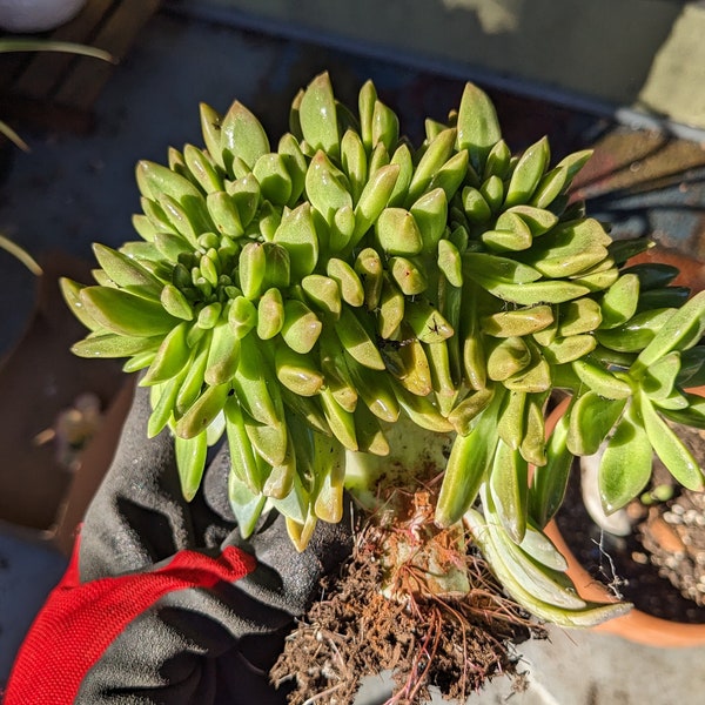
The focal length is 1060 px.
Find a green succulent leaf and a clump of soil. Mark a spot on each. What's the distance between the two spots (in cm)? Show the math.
Green succulent leaf: at (625, 462), depth: about 35.5 cm
Clump of soil: at (404, 617), depth: about 38.1 cm
Offset in the image plane: about 9.4 cm
Depth offset = 38.1 - 35.5 = 2.6 cm
Straight-line distance = sqrt(offset in the image plane^2 + depth offset^2) = sqrt(9.4^2 + 2.6^2) = 9.8 cm
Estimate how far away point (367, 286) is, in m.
0.342
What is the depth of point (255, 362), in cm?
34.7
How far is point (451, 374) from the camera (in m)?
0.347
